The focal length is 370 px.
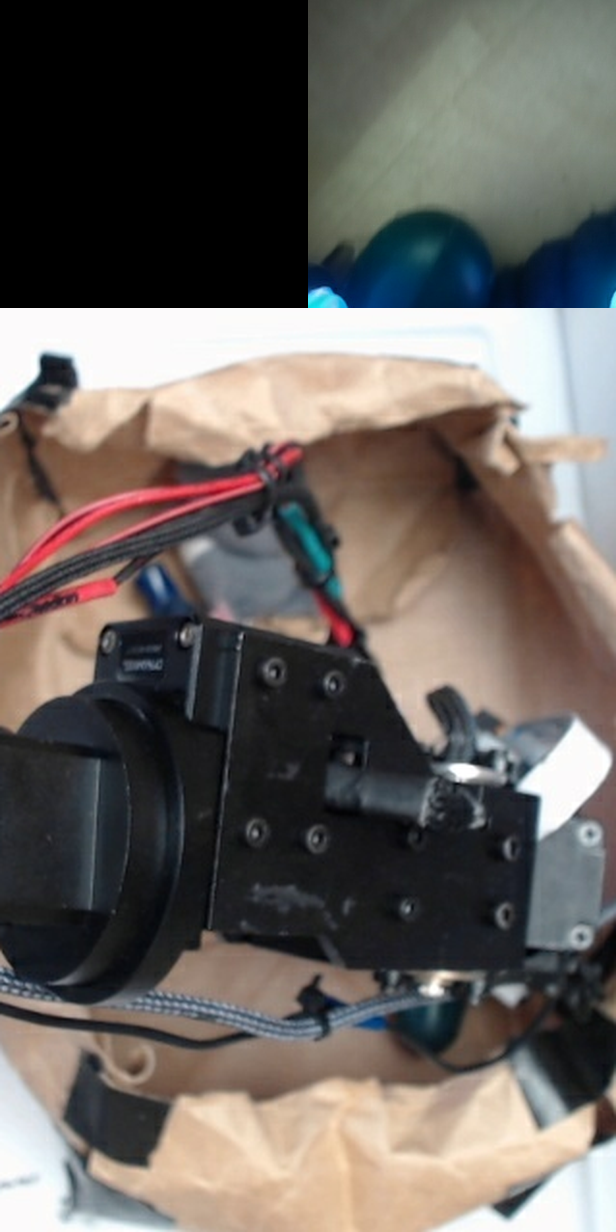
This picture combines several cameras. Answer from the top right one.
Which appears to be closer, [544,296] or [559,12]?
[544,296]

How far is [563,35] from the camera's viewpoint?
9.7cm

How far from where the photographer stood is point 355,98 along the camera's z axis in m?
0.093

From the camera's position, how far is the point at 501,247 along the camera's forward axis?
9.0cm

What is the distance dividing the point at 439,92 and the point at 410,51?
0.013m

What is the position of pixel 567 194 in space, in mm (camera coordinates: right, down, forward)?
(26, 10, 92)

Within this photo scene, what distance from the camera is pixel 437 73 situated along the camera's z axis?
0.096 m

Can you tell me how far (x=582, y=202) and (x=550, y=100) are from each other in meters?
0.027

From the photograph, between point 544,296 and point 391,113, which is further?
point 391,113

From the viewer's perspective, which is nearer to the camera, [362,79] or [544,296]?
[544,296]

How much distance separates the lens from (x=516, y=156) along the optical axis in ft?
0.306

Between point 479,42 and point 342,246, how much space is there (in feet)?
0.205

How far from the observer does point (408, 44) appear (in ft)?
0.310

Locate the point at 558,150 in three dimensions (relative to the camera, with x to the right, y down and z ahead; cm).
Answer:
(2.4, -0.1, 9.3)

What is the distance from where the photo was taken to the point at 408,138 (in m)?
0.094

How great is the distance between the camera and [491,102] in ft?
0.313

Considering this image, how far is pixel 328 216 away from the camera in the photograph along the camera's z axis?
92 millimetres

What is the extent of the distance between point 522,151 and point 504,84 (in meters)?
0.018

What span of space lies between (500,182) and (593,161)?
0.94 inches

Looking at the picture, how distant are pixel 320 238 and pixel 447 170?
3.6 cm

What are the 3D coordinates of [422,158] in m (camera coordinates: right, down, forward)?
(-0.010, 0.001, 0.094)
